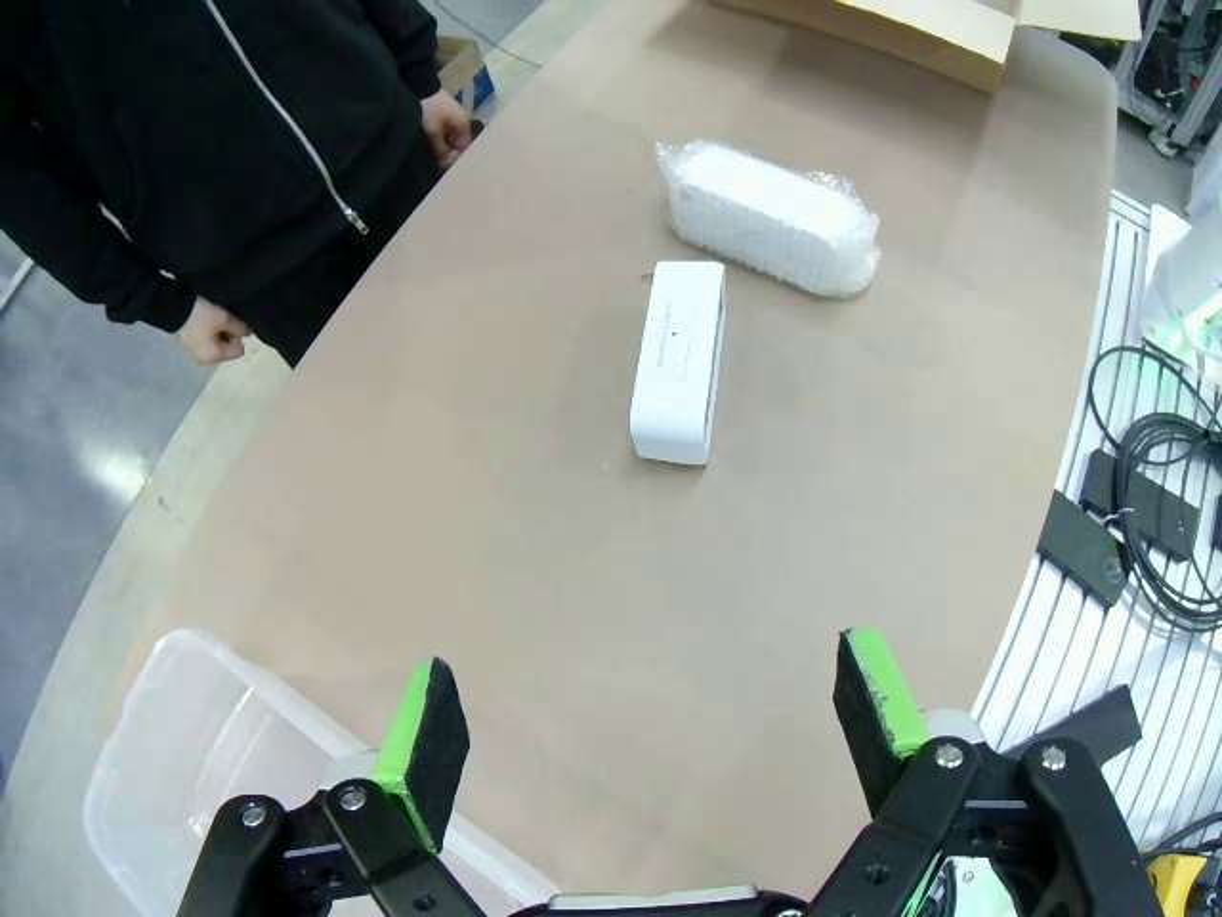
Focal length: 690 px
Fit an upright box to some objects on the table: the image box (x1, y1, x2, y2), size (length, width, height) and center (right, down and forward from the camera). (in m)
white box: [630, 262, 726, 466]; [0.133, 0.052, 0.070]; [0.050, -0.060, 0.474] m
bubble wrapped package: [659, 139, 880, 298]; [0.177, 0.066, 0.078]; [0.119, -0.179, 0.504] m

